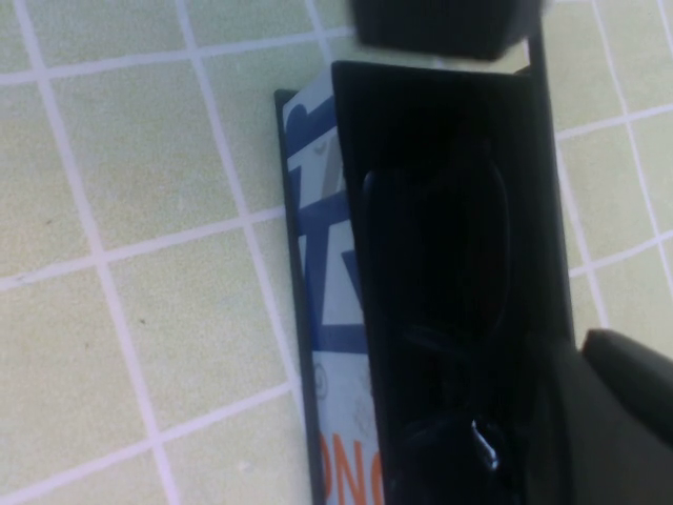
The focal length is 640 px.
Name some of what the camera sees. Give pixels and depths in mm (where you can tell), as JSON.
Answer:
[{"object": "black glasses", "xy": [436, 274]}, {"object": "case", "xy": [321, 274], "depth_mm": 157}]

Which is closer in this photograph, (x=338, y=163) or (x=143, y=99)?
(x=338, y=163)

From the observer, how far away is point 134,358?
16.1 cm

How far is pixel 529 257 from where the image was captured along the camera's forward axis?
15.7 cm

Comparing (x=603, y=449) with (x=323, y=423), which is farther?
(x=323, y=423)

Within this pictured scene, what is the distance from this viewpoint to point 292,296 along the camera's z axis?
0.181 meters

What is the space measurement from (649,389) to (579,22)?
18.0cm

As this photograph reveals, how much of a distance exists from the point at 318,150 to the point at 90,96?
60 mm

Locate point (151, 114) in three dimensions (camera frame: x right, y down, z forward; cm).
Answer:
(-4.8, -4.0, 16.9)

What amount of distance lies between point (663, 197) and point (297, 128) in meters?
0.152

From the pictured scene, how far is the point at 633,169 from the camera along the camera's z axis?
239mm

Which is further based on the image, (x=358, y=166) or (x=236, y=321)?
(x=236, y=321)

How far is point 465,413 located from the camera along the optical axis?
0.462 feet

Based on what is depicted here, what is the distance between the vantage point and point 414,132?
15.2cm

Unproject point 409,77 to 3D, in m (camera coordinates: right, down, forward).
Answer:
(0.018, -0.046, 0.156)

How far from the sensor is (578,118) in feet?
0.755

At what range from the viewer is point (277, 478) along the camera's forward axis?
0.173m
